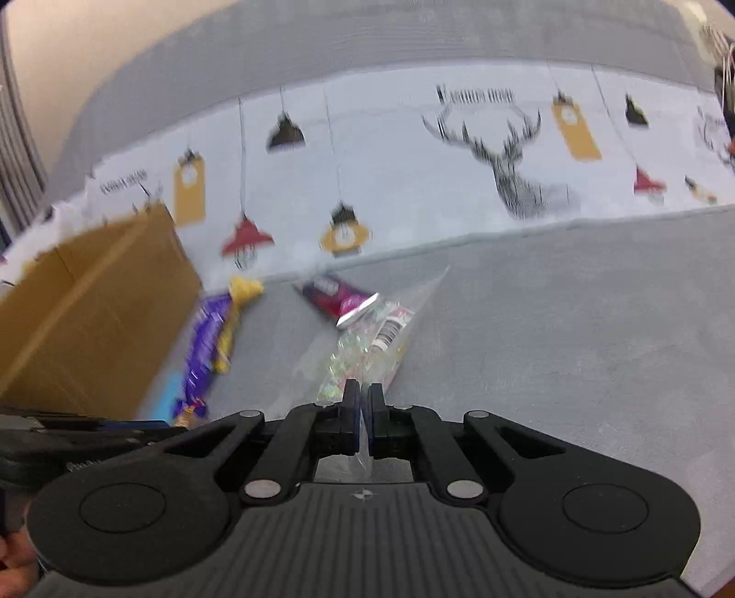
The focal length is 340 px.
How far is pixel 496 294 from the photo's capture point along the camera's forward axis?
300 millimetres

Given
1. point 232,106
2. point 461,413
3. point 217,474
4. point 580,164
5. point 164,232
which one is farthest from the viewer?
point 232,106

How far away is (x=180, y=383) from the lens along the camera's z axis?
0.29 m

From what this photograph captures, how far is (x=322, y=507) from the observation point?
0.05 metres

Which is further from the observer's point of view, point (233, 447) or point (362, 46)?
point (362, 46)

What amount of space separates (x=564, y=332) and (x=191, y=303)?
40.8 cm

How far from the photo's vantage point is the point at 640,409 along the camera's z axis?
17.7 cm

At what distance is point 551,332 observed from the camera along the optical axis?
251 mm

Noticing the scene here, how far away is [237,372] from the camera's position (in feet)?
0.96

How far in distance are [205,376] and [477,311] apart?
0.24 metres

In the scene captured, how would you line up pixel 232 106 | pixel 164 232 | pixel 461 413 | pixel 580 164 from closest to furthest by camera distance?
pixel 461 413 < pixel 164 232 < pixel 580 164 < pixel 232 106

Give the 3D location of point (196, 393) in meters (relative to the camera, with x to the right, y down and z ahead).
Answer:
(-0.145, 0.070, 0.258)

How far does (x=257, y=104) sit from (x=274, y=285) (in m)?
0.30

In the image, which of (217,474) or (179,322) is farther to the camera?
(179,322)

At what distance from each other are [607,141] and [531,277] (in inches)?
12.91

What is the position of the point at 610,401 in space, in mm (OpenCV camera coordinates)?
(170, 64, 190)

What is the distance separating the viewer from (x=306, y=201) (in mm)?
428

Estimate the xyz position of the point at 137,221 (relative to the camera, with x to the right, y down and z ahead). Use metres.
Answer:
(-0.280, -0.107, 0.339)

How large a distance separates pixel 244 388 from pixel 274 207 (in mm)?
257

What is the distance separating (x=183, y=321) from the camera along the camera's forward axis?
1.200ft

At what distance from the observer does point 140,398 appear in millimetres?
275

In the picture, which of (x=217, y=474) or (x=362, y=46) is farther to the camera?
(x=362, y=46)

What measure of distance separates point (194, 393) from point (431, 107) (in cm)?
46.1
